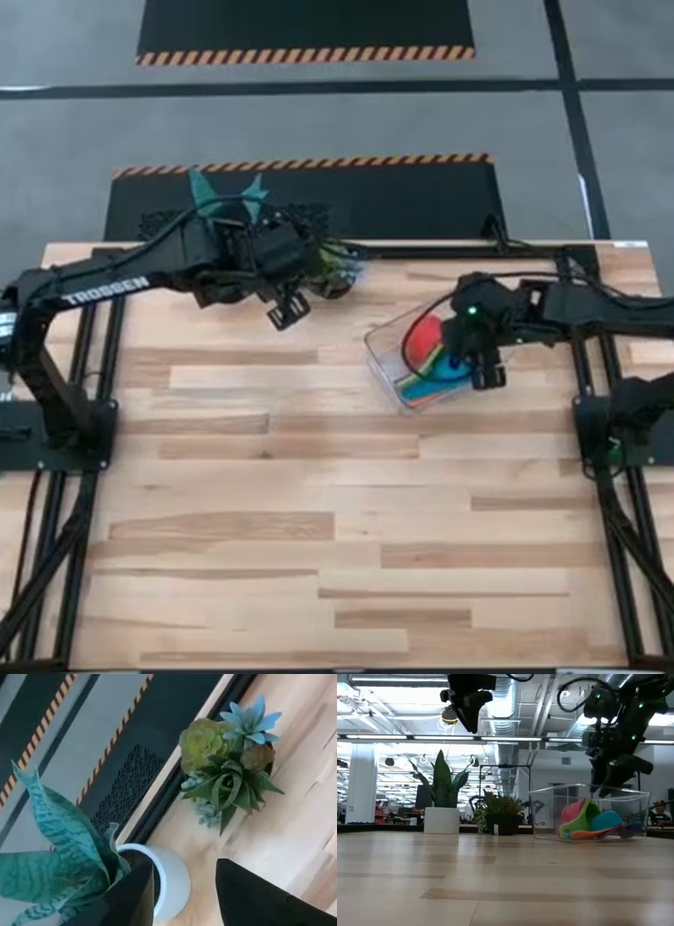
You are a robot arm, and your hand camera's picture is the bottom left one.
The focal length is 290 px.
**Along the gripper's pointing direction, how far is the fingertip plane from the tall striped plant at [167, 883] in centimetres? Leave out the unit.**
18.7

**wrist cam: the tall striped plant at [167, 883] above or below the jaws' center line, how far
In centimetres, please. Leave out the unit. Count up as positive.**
-12.0

